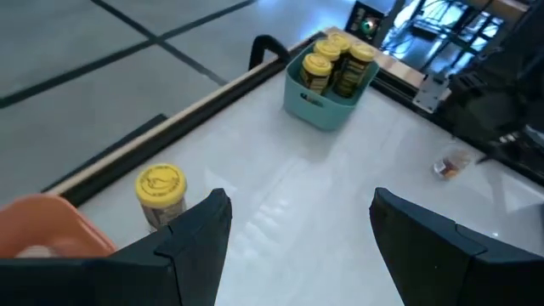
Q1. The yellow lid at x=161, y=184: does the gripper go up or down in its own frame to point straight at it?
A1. Move down.

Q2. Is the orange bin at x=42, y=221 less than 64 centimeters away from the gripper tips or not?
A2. Yes

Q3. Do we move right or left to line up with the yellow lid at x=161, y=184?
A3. Left for the yellow lid at x=161, y=184.

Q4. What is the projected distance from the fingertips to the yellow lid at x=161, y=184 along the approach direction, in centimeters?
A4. Approx. 15.8 centimeters.

